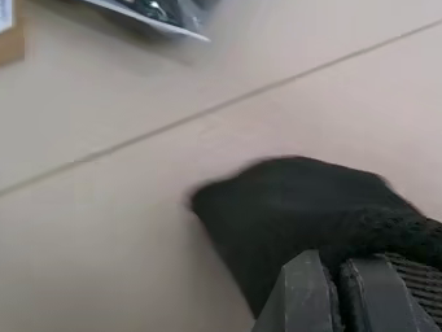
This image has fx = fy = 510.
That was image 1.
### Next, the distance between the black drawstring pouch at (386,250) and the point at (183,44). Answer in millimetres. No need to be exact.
243 mm

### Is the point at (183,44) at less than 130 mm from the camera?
Nope

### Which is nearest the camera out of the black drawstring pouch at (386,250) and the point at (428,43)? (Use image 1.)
The black drawstring pouch at (386,250)

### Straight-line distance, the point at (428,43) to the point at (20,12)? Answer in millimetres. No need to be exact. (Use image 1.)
301 mm

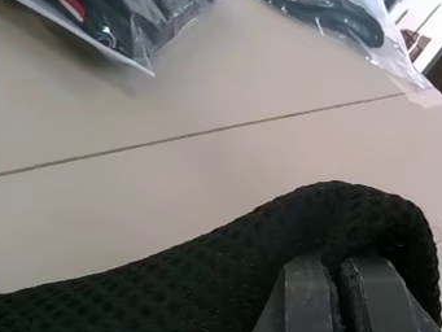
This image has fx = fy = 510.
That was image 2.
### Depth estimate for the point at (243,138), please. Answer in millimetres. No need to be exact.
320 mm

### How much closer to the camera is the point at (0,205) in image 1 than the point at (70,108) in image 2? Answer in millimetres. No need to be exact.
61 mm

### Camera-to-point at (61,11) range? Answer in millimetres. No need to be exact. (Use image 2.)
273 mm

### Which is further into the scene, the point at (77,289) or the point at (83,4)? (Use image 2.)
The point at (83,4)

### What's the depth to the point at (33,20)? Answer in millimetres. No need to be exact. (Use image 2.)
300 mm

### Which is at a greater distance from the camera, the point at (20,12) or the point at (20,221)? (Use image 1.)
The point at (20,12)

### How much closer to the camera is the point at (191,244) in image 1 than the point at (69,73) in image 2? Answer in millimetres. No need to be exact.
74 mm

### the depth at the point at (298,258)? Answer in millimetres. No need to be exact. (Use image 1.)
85 mm

